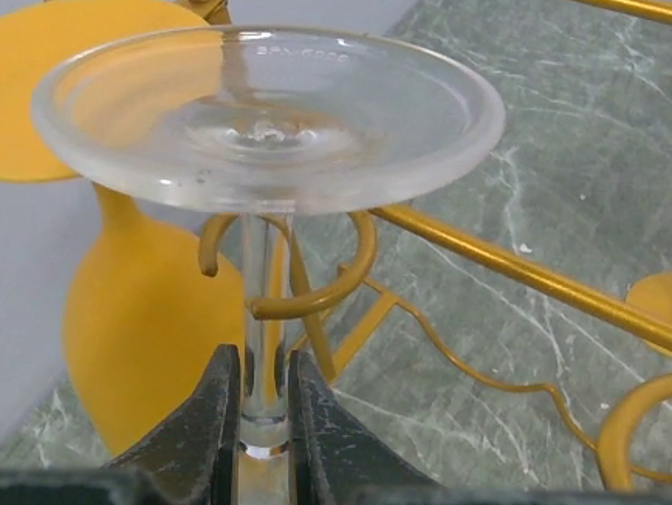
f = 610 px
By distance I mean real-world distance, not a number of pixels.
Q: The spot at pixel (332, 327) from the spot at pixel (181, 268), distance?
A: My estimate is 29.2 centimeters.
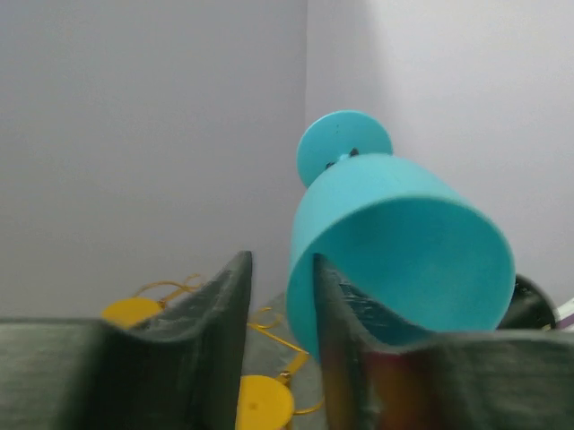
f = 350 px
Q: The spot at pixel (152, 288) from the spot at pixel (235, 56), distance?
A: My estimate is 52.7 centimeters.
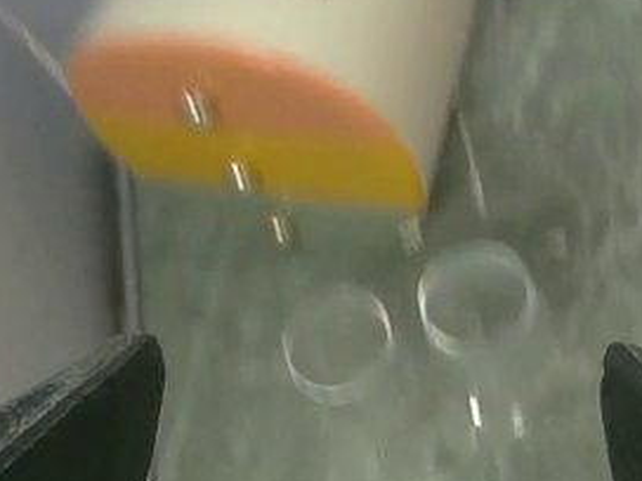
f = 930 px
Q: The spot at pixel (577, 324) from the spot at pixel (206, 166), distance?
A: My estimate is 27.4 centimeters.
